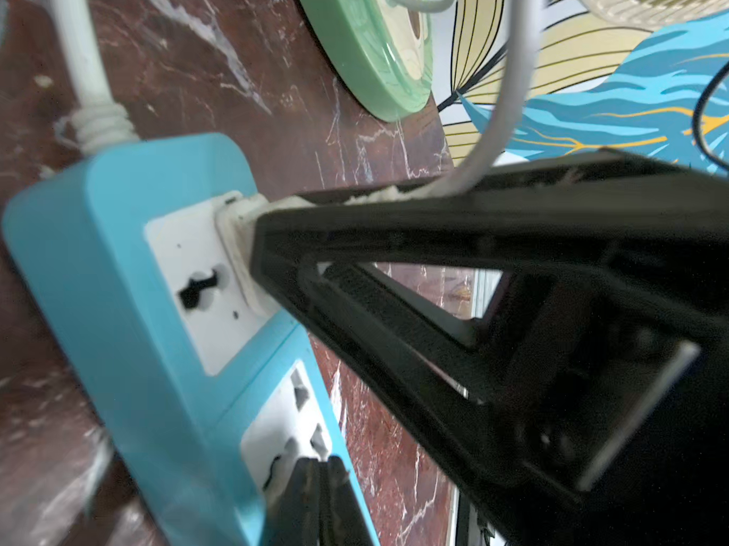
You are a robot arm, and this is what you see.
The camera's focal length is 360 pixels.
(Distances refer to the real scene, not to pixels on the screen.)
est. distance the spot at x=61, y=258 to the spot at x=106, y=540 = 0.069 metres
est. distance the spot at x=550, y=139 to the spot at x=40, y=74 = 0.519 metres
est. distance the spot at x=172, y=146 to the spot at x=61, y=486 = 0.078 metres
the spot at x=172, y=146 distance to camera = 0.073 metres
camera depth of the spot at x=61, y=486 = 0.074 metres
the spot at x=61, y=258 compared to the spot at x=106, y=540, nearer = the spot at x=61, y=258
